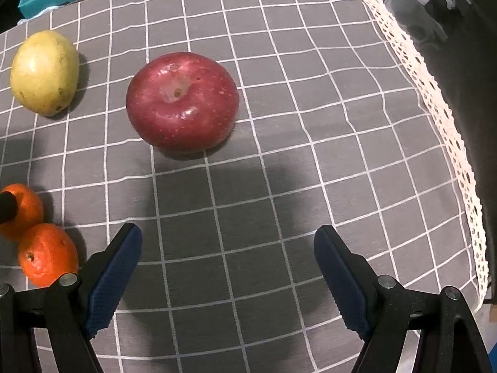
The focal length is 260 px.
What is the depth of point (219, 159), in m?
0.191
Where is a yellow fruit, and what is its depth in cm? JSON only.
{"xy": [45, 65], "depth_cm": 15.8}
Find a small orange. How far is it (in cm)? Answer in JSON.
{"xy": [31, 208], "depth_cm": 14.7}
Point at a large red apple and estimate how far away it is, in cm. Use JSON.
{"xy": [181, 101], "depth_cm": 14.3}
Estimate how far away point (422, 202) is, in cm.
16.5
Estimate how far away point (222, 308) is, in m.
0.145
